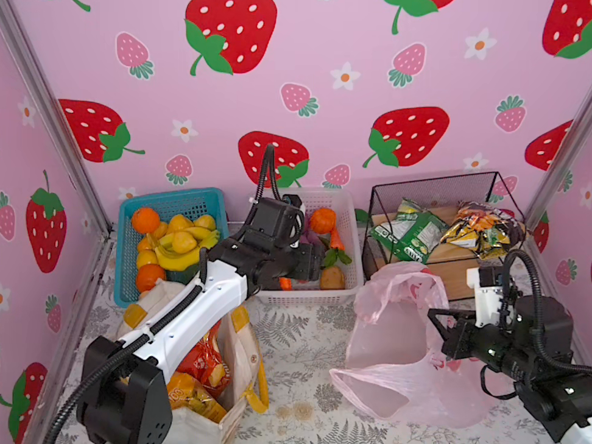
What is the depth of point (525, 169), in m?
1.137
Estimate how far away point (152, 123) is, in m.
1.048
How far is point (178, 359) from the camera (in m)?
0.528
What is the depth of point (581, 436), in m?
0.507
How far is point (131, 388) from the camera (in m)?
0.469
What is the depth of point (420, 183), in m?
0.997
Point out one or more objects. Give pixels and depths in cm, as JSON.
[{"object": "orange toy pumpkin", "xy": [323, 220], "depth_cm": 117.0}, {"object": "orange toy tangerine", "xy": [146, 220], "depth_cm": 114.9}, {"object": "colourful snack packet", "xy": [489, 231], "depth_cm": 92.4}]
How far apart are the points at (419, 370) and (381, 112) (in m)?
0.615
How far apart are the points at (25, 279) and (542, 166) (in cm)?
126.2
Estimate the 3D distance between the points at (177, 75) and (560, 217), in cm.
100.7
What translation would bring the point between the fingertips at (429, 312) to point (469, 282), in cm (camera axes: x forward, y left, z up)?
-7.8, -3.7, 5.5
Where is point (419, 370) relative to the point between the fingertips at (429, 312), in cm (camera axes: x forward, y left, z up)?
-4.9, 3.2, -8.8
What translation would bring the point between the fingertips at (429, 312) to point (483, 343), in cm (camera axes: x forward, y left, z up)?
-11.1, -4.5, -3.5
